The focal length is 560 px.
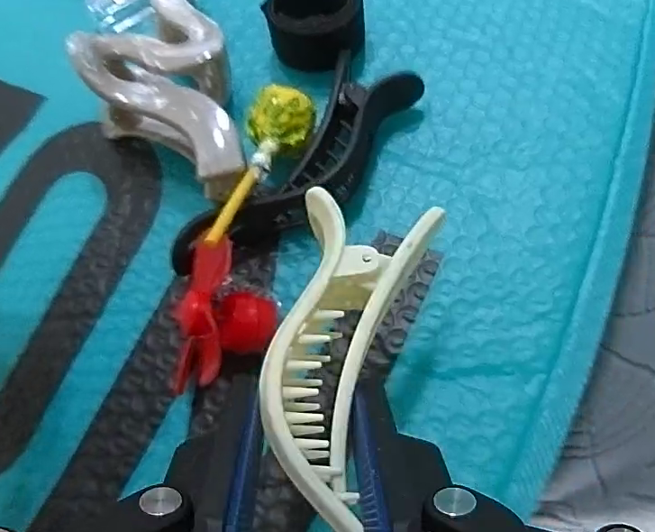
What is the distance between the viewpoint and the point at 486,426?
164 millimetres

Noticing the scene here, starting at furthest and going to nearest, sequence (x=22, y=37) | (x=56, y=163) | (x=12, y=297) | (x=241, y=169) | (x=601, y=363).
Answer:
(x=601, y=363)
(x=22, y=37)
(x=56, y=163)
(x=12, y=297)
(x=241, y=169)

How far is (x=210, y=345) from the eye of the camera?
17.0cm

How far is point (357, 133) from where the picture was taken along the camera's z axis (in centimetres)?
18.6

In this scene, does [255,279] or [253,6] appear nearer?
[255,279]

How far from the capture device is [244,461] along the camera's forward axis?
0.286 feet

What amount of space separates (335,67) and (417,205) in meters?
0.071

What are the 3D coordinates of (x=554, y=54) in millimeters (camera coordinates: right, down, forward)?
(98, -89, 211)

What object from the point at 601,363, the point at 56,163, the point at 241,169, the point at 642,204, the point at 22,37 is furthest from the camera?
the point at 642,204

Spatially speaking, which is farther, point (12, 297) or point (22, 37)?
point (22, 37)

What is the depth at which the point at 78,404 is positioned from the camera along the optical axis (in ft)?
0.602

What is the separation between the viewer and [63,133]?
0.755 feet

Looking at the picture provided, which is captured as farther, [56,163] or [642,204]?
[642,204]

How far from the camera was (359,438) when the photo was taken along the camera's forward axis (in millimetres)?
99

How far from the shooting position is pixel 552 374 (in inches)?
6.55

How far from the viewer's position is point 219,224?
0.548ft

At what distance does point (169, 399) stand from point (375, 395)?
0.320ft

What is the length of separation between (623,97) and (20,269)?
0.260 m

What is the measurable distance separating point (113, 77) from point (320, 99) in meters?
0.083

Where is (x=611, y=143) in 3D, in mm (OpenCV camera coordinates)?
(110, -46, 191)

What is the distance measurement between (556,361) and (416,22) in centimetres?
15.5

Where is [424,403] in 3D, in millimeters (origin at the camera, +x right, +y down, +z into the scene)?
(31, 44, 171)

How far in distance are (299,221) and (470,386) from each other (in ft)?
0.265
